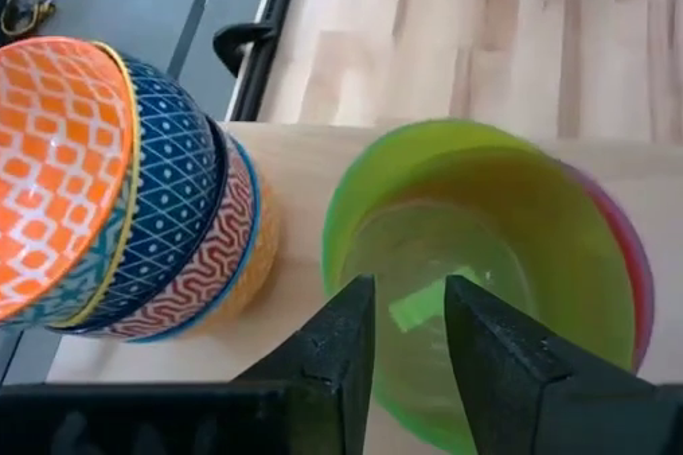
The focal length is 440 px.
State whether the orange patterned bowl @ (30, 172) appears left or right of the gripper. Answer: Left!
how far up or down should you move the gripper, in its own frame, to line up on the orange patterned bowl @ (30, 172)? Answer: Roughly 0.4 cm up.
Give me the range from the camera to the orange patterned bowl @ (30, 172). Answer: About 21.2 cm.
